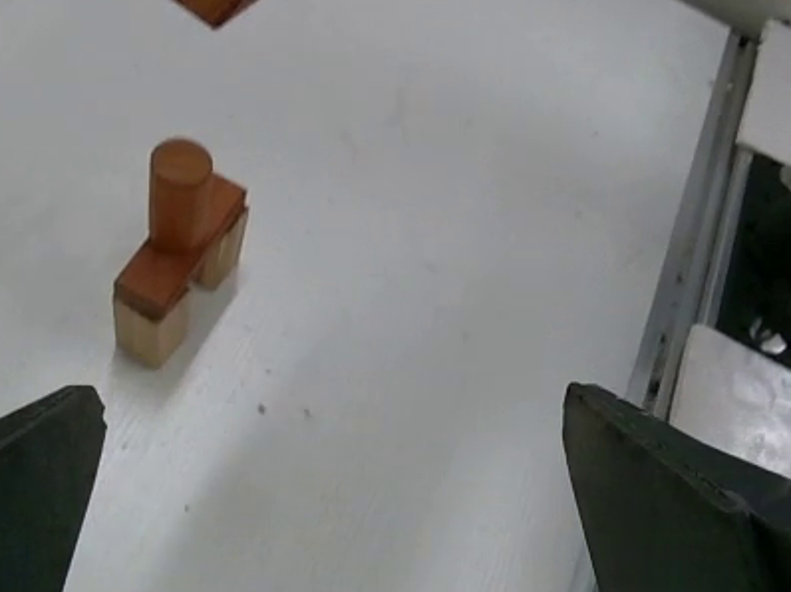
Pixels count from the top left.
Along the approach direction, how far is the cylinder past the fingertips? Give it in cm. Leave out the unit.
20
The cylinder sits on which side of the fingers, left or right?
left
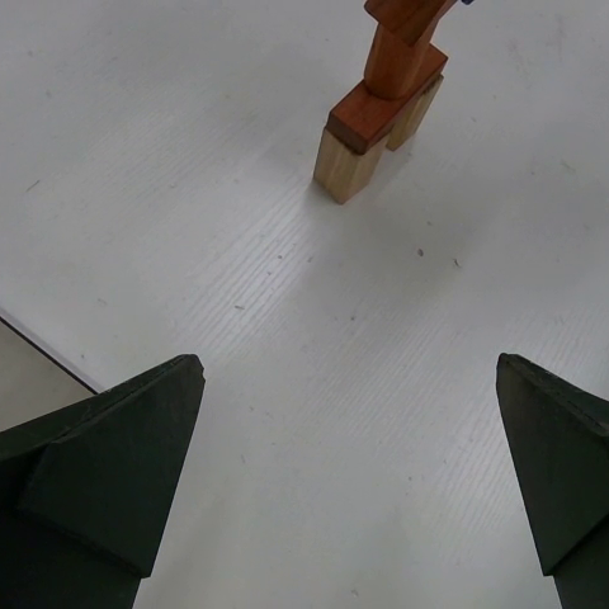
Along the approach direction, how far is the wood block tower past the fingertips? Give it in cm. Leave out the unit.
19
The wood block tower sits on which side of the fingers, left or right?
right
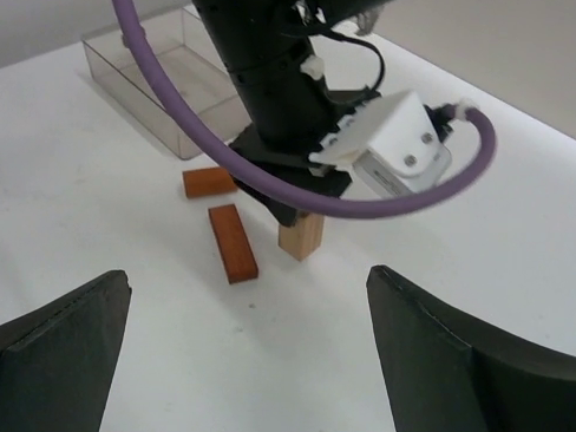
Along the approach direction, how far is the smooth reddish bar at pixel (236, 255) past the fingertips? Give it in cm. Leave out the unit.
18
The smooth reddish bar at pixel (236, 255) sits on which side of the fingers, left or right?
left
